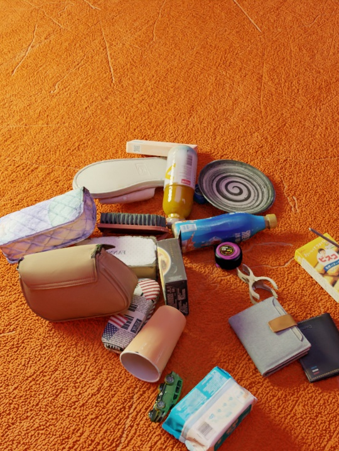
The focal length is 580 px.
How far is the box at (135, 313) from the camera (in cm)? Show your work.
Edges: (156, 281), (106, 348)
True size ≈ 15.6 cm
Size in pixels = √((156 - 106)² + (348 - 281)²) = 84 px
Distance from the camera = focal length × true size / size in pixels = 580 × 15.6 / 84 = 107.7 cm
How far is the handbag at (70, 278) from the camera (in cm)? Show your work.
Edges: (21, 290), (136, 276)
True size ≈ 20.9 cm
Size in pixels = √((136 - 21)² + (290 - 276)²) = 116 px
Distance from the camera = focal length × true size / size in pixels = 580 × 20.9 / 116 = 104.5 cm
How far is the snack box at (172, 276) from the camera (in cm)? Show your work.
Edges: (173, 237), (186, 315)
True size ≈ 15.0 cm
Size in pixels = √((186 - 173)² + (315 - 237)²) = 79 px
Distance from the camera = focal length × true size / size in pixels = 580 × 15.0 / 79 = 110.1 cm
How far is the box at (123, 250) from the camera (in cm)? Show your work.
Edges: (77, 244), (156, 244)
True size ≈ 15.8 cm
Size in pixels = 156 - 77 = 79 px
Distance from the camera = focal length × true size / size in pixels = 580 × 15.8 / 79 = 116.0 cm
